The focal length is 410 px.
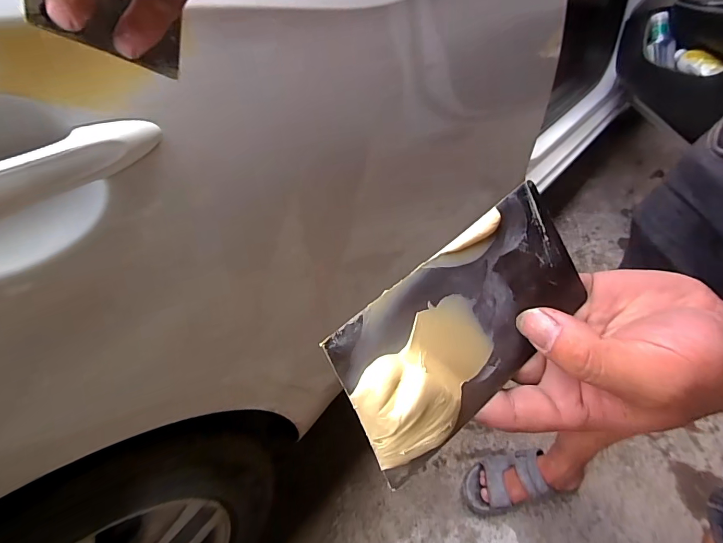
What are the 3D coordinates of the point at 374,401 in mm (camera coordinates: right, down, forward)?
(5, 53, 166)

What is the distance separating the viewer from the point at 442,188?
120.6 centimetres

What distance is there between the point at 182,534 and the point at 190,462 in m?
0.15

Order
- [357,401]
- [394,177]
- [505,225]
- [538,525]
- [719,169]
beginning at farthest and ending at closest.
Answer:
[394,177] → [538,525] → [719,169] → [505,225] → [357,401]

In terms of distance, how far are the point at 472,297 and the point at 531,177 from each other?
1211 millimetres

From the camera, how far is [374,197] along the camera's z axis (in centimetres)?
110.4

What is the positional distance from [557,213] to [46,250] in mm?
1695

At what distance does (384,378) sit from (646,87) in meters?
1.55

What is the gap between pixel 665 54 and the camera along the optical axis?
3.856 feet

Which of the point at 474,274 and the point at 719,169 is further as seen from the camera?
the point at 719,169

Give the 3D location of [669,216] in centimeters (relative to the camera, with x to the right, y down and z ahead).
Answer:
(33.4, -5.9, 44.1)

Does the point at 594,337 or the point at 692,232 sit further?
the point at 692,232

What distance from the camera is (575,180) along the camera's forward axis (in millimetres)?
1763

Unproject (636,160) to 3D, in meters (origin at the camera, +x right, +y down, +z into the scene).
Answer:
(1.219, -0.491, 1.799)

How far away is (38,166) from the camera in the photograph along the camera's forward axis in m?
0.23

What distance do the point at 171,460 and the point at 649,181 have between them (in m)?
1.95

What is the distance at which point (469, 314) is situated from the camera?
186 millimetres

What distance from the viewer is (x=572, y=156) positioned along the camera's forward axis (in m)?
1.35

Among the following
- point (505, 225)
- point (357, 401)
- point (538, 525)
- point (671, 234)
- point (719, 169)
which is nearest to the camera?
point (357, 401)

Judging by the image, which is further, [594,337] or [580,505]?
[580,505]

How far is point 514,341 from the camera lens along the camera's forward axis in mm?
197

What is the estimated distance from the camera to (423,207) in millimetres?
1193

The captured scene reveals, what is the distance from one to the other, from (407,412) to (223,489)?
55.7 centimetres
